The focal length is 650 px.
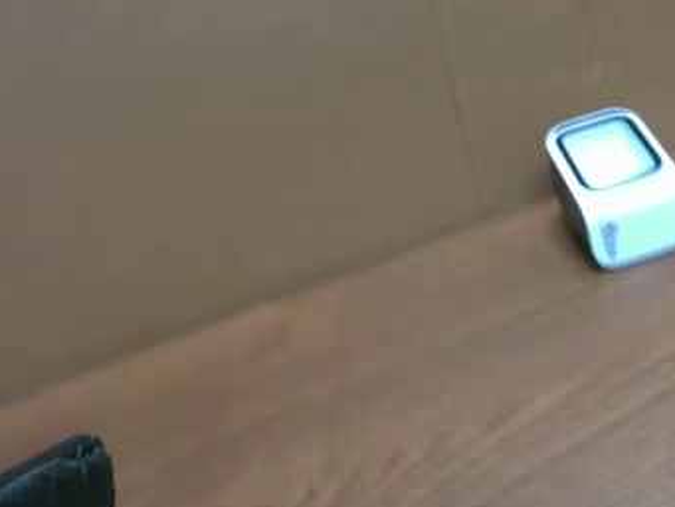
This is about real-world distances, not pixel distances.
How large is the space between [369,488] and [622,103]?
1.506ft

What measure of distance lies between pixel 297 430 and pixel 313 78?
306 millimetres

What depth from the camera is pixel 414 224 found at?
2.179 feet

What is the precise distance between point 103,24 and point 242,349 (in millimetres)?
299

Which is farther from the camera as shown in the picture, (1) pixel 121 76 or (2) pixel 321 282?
(2) pixel 321 282

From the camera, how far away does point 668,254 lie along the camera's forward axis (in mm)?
506

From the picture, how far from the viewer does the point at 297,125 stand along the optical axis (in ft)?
1.991

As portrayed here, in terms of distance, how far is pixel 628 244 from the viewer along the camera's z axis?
50.3 cm

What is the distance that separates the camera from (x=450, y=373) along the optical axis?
19.15 inches

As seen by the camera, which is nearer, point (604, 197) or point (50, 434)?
point (604, 197)

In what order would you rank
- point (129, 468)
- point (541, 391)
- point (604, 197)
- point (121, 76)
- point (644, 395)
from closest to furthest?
1. point (644, 395)
2. point (541, 391)
3. point (604, 197)
4. point (129, 468)
5. point (121, 76)

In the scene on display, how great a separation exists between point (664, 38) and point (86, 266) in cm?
60.6

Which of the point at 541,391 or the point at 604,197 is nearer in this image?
the point at 541,391

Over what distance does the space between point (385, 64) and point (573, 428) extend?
1.184 ft

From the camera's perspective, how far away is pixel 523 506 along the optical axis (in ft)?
1.209

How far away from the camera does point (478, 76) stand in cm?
60.1

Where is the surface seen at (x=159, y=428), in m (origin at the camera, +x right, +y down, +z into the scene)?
(-0.143, 0.144, 0.559)

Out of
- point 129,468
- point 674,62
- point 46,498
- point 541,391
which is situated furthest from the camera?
point 674,62

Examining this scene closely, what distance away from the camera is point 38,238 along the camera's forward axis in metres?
0.634

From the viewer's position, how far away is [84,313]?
2.205 feet

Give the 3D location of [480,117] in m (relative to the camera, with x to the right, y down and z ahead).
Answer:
(0.141, -0.134, 0.620)

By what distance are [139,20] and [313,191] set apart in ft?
0.680

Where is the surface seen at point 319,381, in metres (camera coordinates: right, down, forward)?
(-0.013, 0.104, 0.535)
